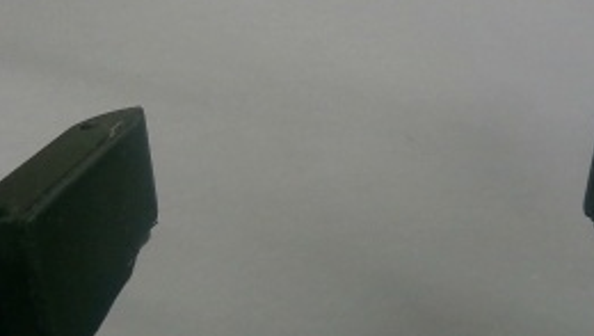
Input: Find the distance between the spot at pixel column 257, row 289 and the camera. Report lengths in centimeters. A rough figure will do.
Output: 14
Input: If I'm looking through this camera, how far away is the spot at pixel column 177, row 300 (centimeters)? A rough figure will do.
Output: 14
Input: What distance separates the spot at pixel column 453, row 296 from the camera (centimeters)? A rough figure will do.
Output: 14
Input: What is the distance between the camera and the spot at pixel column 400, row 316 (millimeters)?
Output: 133
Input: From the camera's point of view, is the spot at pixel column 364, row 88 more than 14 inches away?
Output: no
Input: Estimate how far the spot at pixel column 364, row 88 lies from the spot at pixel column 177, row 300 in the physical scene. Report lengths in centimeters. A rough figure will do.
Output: 9
